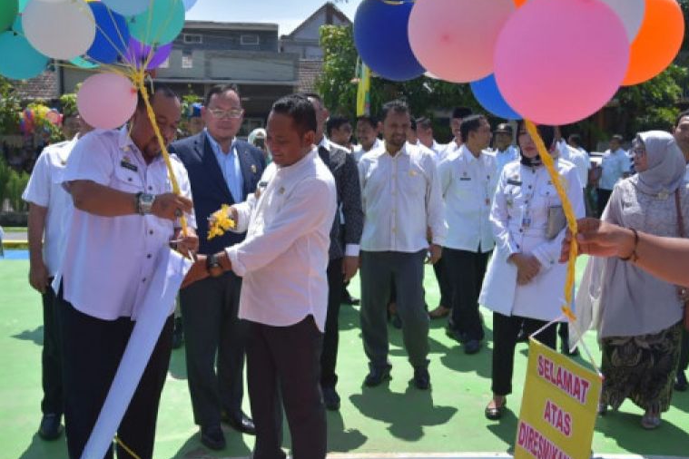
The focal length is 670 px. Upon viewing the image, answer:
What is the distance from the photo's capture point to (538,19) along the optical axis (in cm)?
208

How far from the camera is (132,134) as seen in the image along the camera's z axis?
3.32 metres

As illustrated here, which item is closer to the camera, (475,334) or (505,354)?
(505,354)

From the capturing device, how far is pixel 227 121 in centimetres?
421

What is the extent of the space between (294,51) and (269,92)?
5993 mm

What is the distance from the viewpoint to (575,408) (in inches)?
81.9

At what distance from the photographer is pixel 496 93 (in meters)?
2.87

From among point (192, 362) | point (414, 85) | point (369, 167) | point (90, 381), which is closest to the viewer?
point (90, 381)

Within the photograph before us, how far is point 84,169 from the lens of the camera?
304 centimetres

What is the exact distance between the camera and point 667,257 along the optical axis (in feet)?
7.75

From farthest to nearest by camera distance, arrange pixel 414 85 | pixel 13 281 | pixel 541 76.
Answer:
1. pixel 414 85
2. pixel 13 281
3. pixel 541 76

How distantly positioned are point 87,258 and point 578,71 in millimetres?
2225

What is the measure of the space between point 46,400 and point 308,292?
212cm

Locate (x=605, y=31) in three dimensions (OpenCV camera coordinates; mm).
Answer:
(783, -600, 2056)

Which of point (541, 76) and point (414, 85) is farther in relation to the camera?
point (414, 85)

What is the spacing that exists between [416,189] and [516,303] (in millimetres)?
1200

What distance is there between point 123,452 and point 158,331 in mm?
922

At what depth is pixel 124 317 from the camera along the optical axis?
312 centimetres

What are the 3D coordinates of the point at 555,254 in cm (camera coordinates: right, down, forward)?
(137, 16, 449)

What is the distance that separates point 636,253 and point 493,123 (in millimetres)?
21063

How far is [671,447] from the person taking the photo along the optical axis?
4.36m

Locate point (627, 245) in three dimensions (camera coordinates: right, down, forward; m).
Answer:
(0.98, 0.05, 2.40)

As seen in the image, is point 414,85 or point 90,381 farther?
point 414,85
